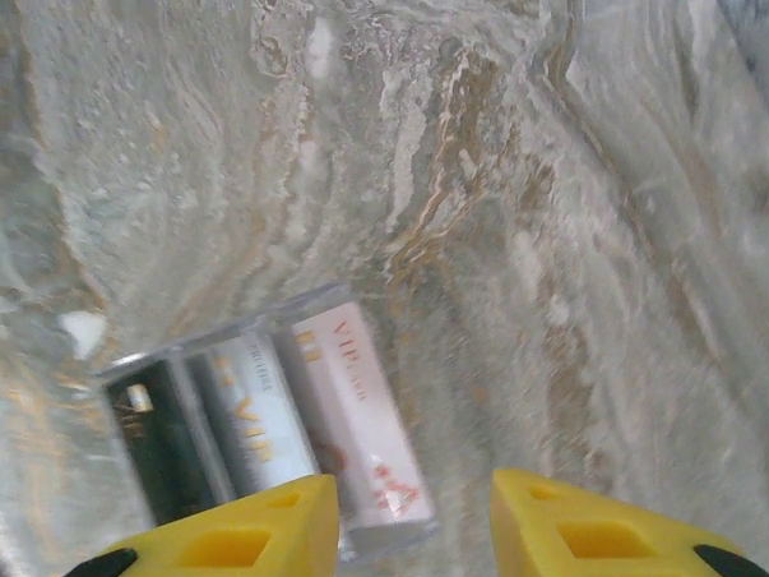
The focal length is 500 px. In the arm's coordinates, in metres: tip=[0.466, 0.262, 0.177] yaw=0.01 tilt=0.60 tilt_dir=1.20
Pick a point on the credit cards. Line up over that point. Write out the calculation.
Credit cards: at (274, 429)
Going straight down, the gripper lands at: (349, 429)
Gap right in the image ≈ -0.028 m
Gap up in the image ≈ 0.000 m
Image right, in the arm's axes = (cos(yaw), sin(yaw)) = (cos(0.01), sin(0.01)) = (1.000, 0.010)
Image up, in the arm's axes = (-sin(yaw), cos(yaw)) = (-0.010, 1.000)
Move = gap right × image right + gap up × image up = -0.028 × (1.000, 0.010) + 0.000 × (-0.010, 1.000) = (-0.028, 0.000) m
Target = tip + move = (0.466, 0.262) + (-0.028, 0.000) = (0.438, 0.262) m
Length of the move = √((-0.028)² + 0.000²) = 0.028 m
Lined up before moving (within 0.02 m)? 0.028 ≥ 0.02, so no
